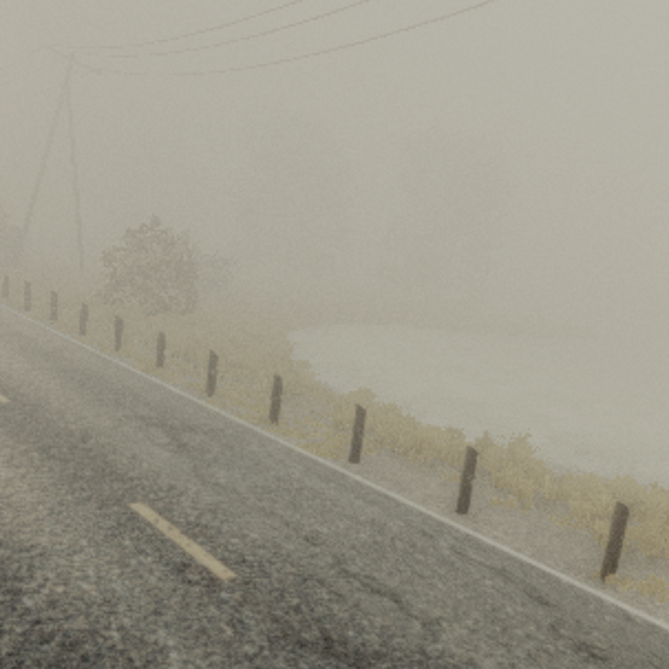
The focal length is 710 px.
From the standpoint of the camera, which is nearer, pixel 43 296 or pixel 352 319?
pixel 43 296

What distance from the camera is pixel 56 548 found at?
288 inches

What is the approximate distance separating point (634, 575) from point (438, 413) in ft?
33.5

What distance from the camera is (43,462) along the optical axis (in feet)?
32.3

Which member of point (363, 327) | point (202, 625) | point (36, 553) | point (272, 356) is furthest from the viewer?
point (363, 327)

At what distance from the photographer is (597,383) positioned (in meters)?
30.2

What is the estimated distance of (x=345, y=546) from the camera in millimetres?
8063

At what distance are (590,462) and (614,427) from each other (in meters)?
5.72

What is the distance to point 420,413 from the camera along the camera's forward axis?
18431mm

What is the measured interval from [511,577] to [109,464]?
5668mm

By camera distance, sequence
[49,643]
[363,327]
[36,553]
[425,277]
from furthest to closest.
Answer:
[425,277] > [363,327] > [36,553] > [49,643]

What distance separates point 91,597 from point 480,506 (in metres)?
6.23

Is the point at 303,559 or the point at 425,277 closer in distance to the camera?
the point at 303,559

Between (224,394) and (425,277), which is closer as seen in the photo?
(224,394)

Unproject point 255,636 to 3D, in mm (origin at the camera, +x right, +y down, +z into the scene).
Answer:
(-657, 2608, 5934)

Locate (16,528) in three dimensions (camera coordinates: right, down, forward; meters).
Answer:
(-3.30, 2.09, 7.71)

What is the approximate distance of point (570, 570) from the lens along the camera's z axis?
8.55m
